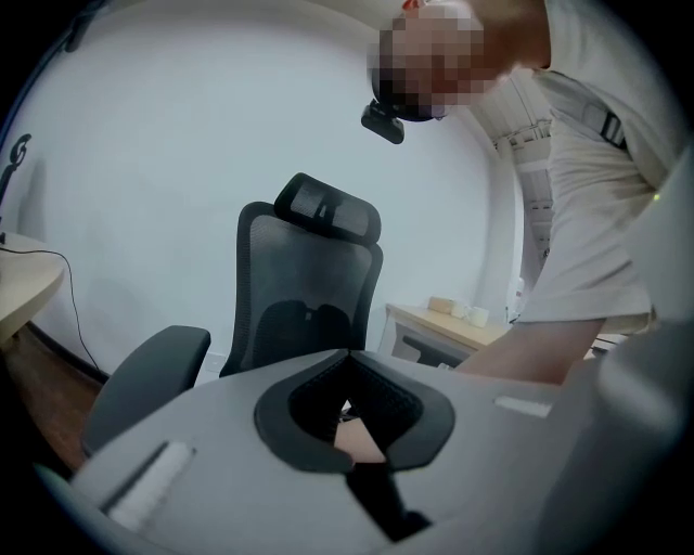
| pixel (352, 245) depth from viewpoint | 20.3 inches |
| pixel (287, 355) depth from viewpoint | 15.2 inches |
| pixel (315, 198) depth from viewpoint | 17.0 inches |
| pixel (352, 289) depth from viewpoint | 20.3 inches |
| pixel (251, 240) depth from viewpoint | 14.9 inches |
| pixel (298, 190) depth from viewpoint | 15.7 inches |
